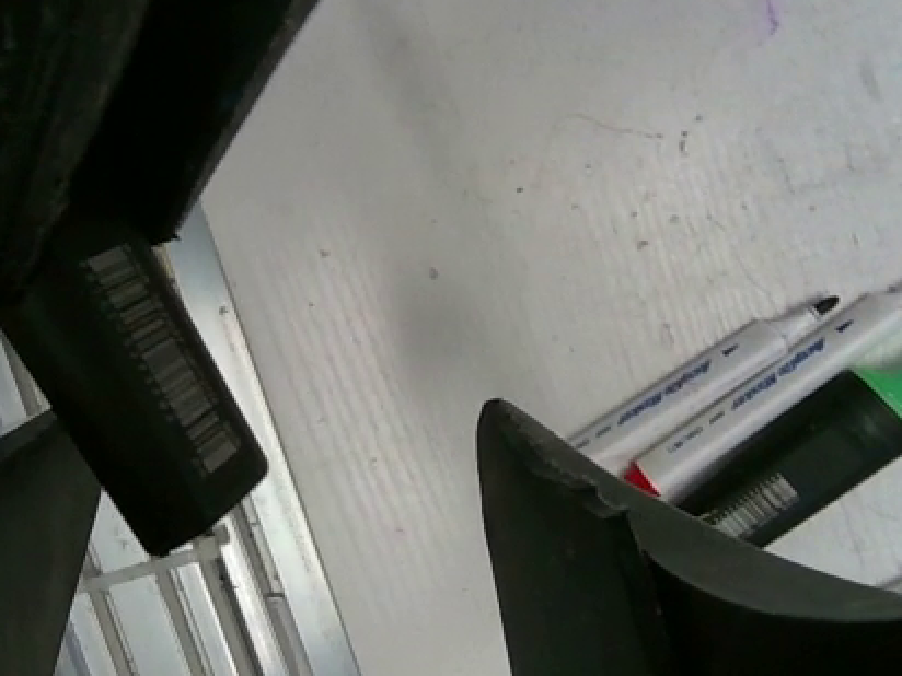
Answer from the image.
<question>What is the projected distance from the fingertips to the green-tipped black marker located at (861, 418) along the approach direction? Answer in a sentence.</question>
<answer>Depth-wise, along the approach, the green-tipped black marker located at (861, 418) lies in front of the fingers by 0.051 metres.</answer>
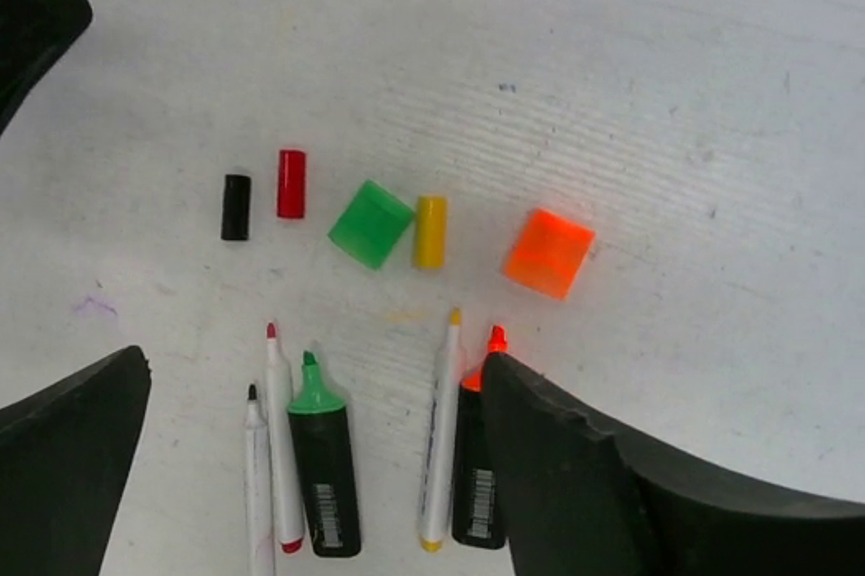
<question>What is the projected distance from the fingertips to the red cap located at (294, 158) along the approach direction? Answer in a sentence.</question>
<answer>Depth-wise, along the approach, the red cap located at (294, 158) lies in front of the fingers by 0.146 metres.</answer>
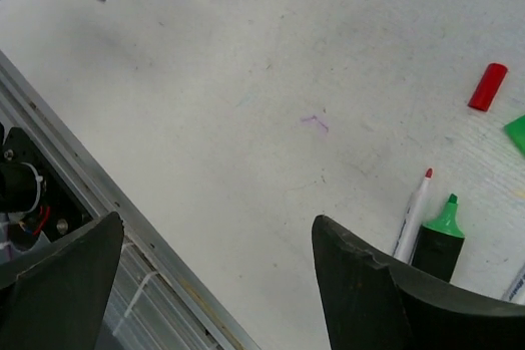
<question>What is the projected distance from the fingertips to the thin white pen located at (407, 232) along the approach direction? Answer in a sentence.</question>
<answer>Depth-wise, along the approach, the thin white pen located at (407, 232) lies in front of the fingers by 0.072 metres.</answer>
